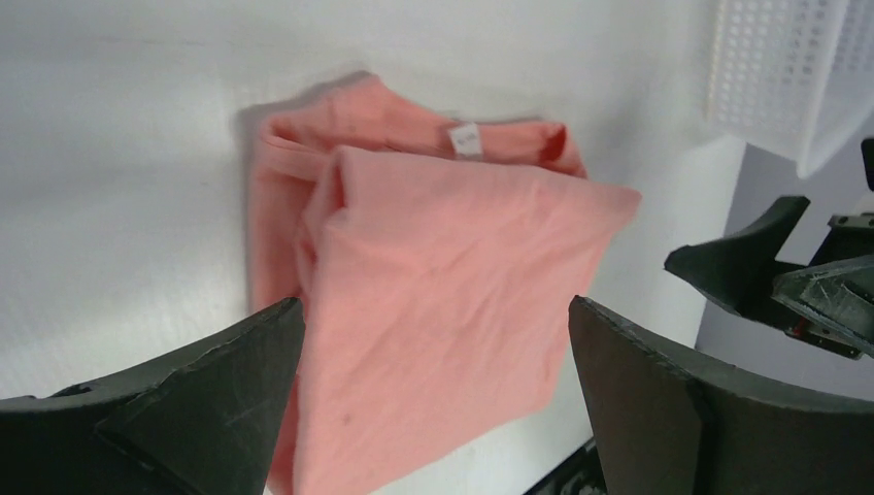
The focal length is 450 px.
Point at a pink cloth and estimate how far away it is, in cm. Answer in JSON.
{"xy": [435, 252], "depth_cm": 25.1}
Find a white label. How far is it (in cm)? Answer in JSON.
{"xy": [465, 133], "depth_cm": 26.9}
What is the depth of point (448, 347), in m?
0.28
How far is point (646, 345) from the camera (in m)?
0.10
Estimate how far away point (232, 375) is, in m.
0.10
